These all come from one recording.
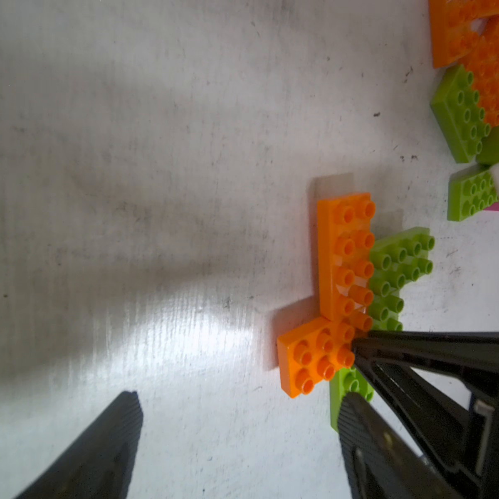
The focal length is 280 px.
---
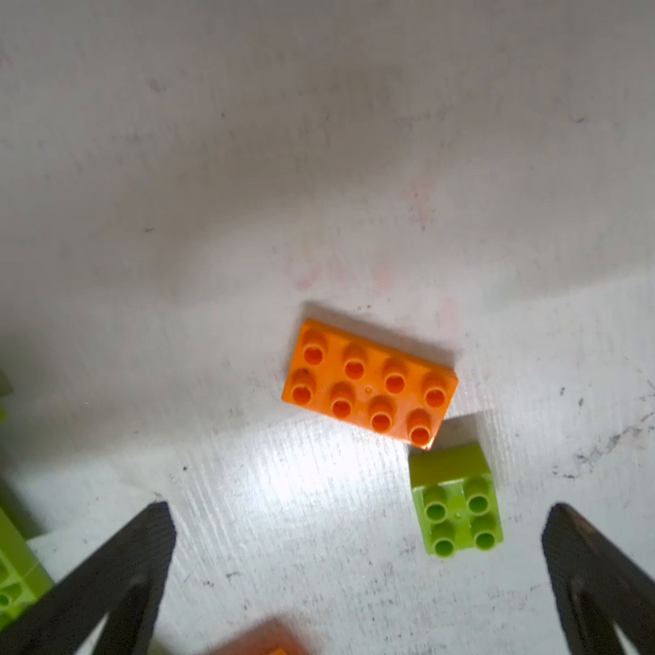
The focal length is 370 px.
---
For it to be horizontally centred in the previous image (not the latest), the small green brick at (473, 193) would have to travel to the left.
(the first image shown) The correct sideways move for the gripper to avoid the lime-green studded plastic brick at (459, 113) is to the left.
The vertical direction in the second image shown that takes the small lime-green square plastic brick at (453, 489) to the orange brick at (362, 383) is up.
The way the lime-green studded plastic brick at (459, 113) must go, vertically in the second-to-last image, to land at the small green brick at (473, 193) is down.
